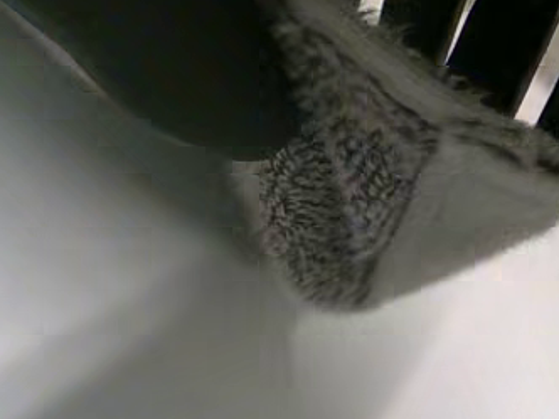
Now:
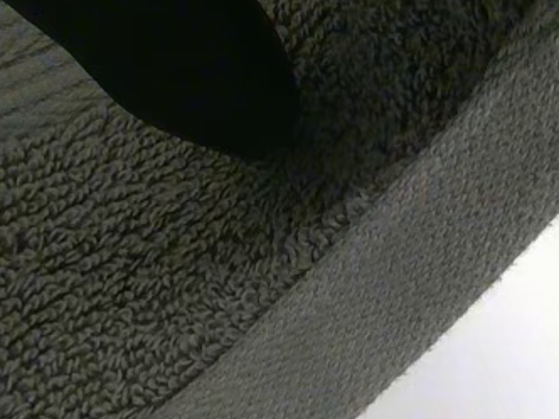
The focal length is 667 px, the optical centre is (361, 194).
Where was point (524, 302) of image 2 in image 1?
[540, 364]
